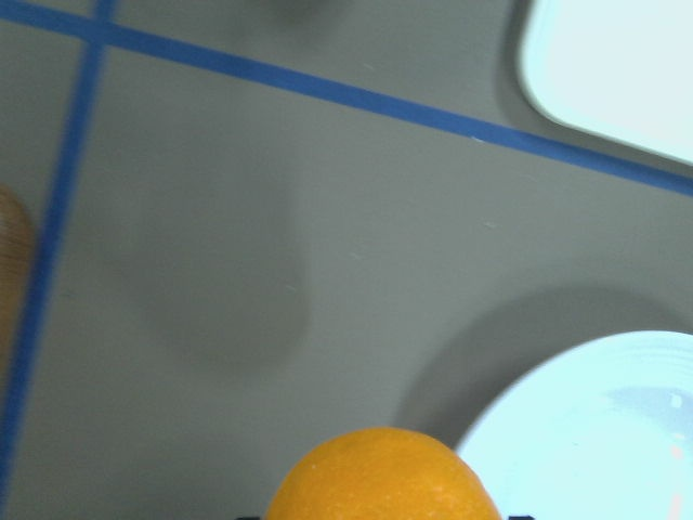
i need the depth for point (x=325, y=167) In this image, the depth of point (x=325, y=167) is roughly 0.251 m.
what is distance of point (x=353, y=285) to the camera Along the camera's viewing axis, point (x=353, y=285) is 0.258 m out.
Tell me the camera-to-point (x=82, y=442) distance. The camera is separated from point (x=82, y=442) by 0.245 m.
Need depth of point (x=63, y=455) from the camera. Measured from the camera, point (x=63, y=455) is 0.244 m away.
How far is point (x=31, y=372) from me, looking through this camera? Along the camera's viewing axis, point (x=31, y=372) is 0.238 m out.
